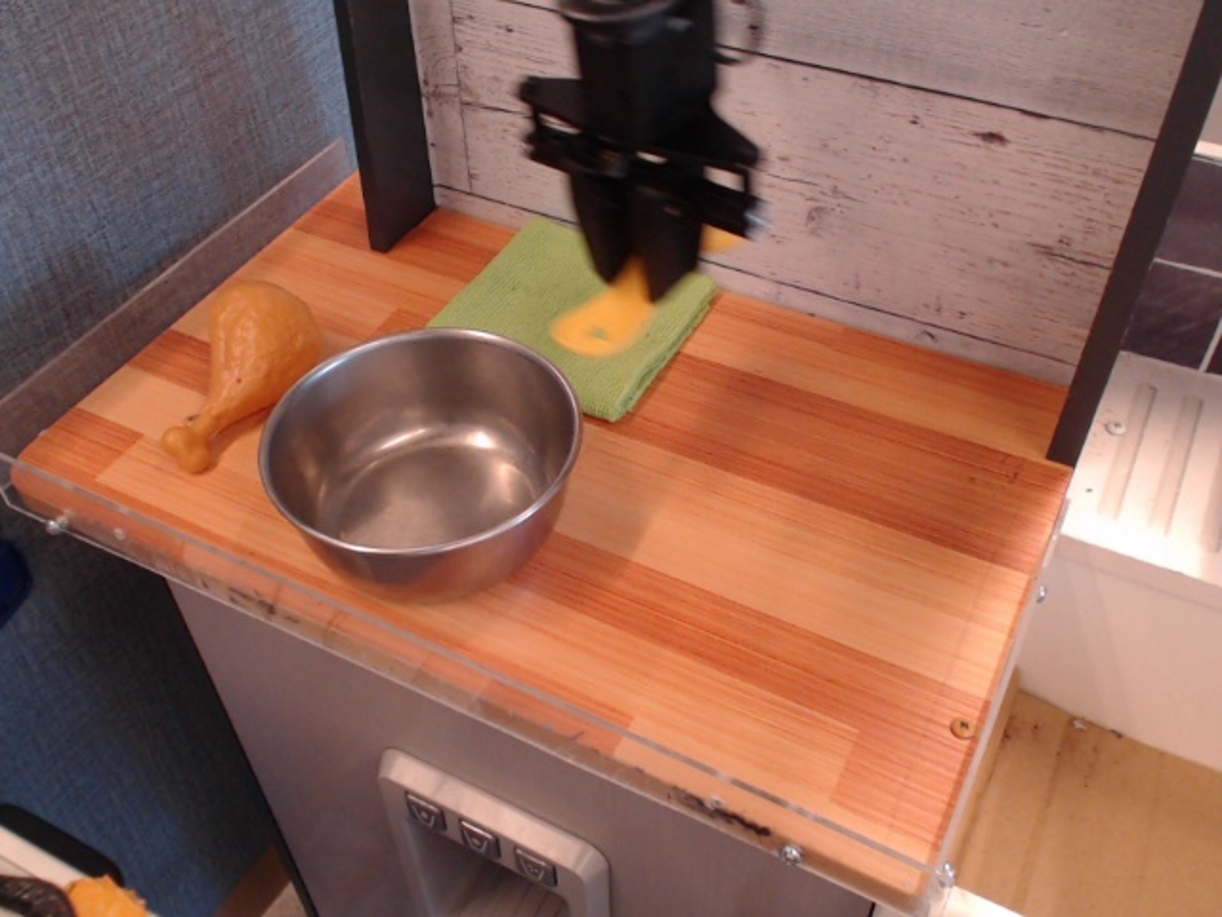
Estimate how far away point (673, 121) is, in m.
0.396
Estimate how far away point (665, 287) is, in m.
0.427
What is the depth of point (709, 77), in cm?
40.2
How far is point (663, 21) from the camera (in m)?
0.361
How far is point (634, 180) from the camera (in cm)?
41.3
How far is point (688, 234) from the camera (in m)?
0.430
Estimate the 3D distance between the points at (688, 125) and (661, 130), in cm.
0.9
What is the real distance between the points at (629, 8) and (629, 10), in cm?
0.1
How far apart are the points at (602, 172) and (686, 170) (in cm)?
3.6
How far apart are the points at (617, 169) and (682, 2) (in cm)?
6.3
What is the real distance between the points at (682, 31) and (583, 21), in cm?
3.8
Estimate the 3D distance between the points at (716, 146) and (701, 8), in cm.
4.6
